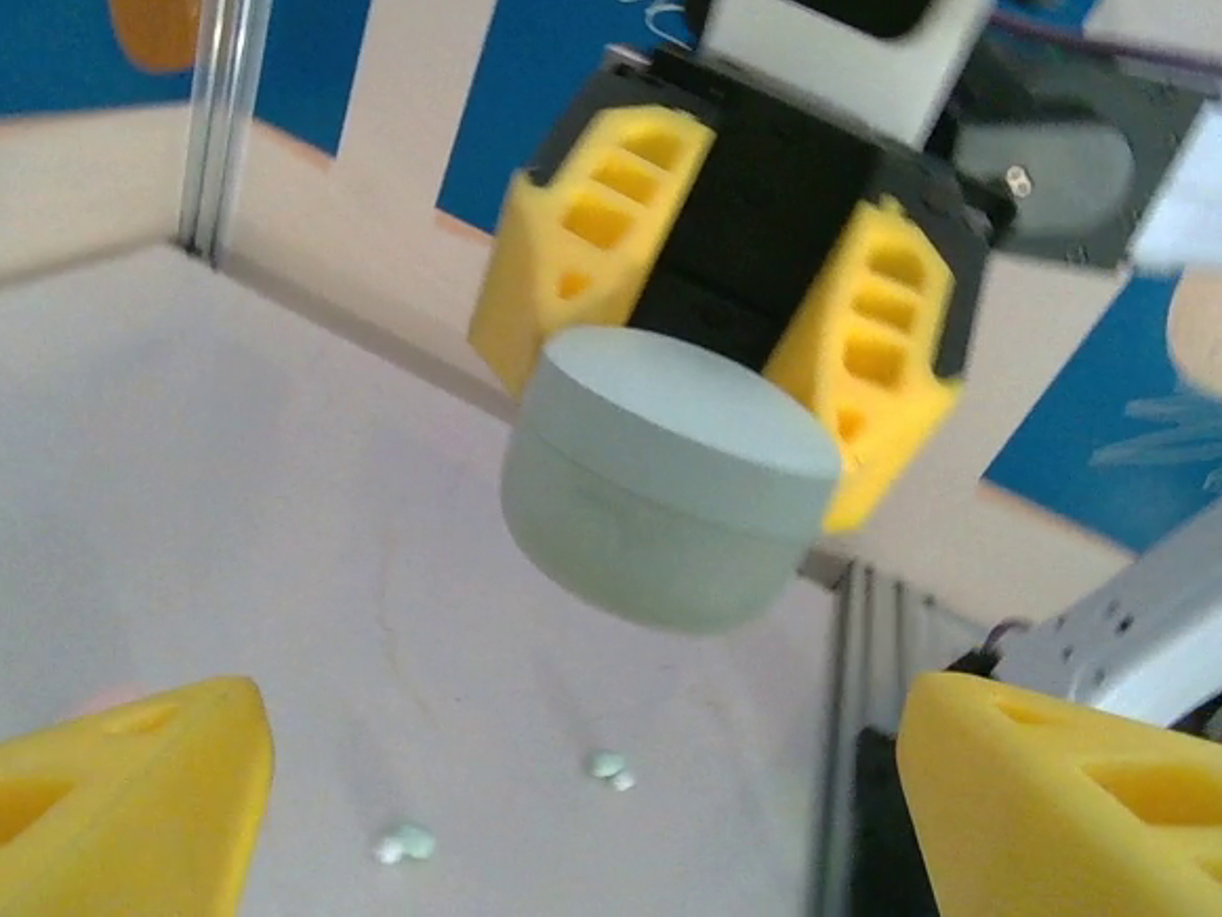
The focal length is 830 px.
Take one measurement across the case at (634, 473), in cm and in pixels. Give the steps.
Actual size ≈ 3.8 cm
Edge pixels: (512, 431), (817, 538)
Size in pixels = sqrt((817 - 512)^2 + (538 - 431)^2) = 323 px
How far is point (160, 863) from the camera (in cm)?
7.0
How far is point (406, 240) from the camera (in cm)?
80.2
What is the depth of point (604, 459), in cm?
8.9
